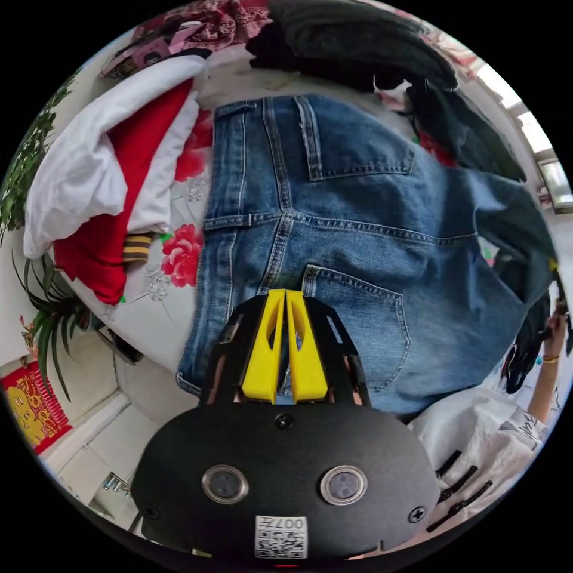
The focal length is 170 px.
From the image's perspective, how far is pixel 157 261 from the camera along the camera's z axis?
18.5cm

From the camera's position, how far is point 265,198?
17.9 cm

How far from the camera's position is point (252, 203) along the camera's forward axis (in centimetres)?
18.2

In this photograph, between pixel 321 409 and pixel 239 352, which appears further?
pixel 239 352

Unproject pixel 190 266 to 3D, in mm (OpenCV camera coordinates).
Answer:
(-123, -32, 189)

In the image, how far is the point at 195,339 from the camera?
184 millimetres

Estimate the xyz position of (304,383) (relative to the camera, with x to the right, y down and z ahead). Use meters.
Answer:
(0.007, 0.039, 0.064)

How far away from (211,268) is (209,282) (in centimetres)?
1.6

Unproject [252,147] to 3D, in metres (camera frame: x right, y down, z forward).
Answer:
(-0.049, -0.197, 0.176)

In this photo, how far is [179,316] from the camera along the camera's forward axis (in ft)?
0.61

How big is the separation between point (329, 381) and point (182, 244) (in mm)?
222

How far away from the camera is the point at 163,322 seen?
18.6 centimetres

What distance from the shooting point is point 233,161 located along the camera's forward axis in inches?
7.04

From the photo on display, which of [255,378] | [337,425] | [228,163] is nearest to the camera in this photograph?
[337,425]

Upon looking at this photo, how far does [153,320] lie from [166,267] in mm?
76

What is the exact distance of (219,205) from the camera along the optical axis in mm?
184

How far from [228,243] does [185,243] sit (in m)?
0.06

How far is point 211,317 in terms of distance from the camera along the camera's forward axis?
184 mm

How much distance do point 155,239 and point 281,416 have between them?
256mm

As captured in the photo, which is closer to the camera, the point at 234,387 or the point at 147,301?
the point at 234,387

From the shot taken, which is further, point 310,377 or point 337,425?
point 310,377

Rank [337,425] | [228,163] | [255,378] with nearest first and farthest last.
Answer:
[337,425] → [255,378] → [228,163]

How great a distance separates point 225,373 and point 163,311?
18.3 centimetres
